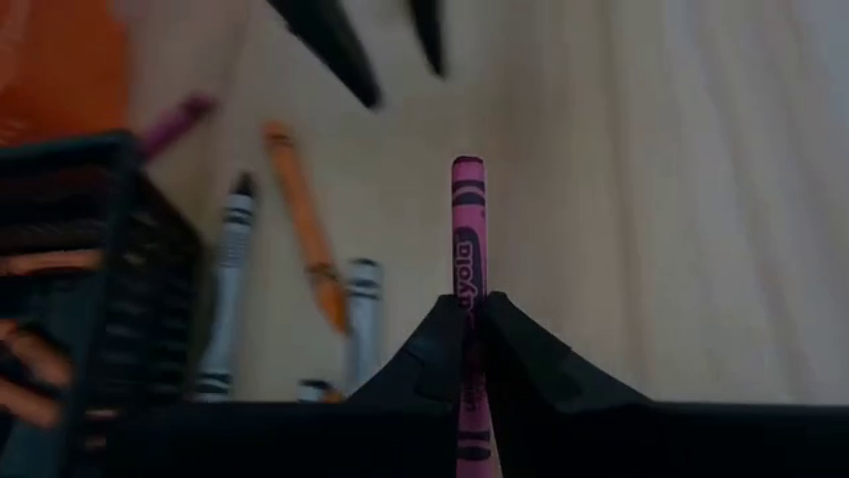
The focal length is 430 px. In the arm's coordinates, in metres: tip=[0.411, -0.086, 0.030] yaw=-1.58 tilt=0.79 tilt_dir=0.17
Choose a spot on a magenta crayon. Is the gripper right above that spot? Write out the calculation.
Magenta crayon: pixel (467, 218)
Spot straight below the gripper: (479, 337)
Offset right in the picture: about 0.002 m
Offset up in the picture: about 0.021 m
Picture right, in the arm's axes = (cos(yaw), sin(yaw)) = (cos(-1.58), sin(-1.58)) = (-0.009, -1.000)
Picture up, in the arm's axes = (-sin(yaw), cos(yaw)) = (1.000, -0.009)
Move = offset right * picture right + offset up * picture up = 0.002 * (-0.009, -1.000) + 0.021 * (1.000, -0.009) = (0.021, -0.002) m
Goal = tip + move = (0.411, -0.086) + (0.021, -0.002) = (0.432, -0.088) m
Distance to move = sqrt(0.021^2 + (-0.002)^2) = 0.021 m
Lined up (within 0.02 m)? 0.021 >= 0.02, so no
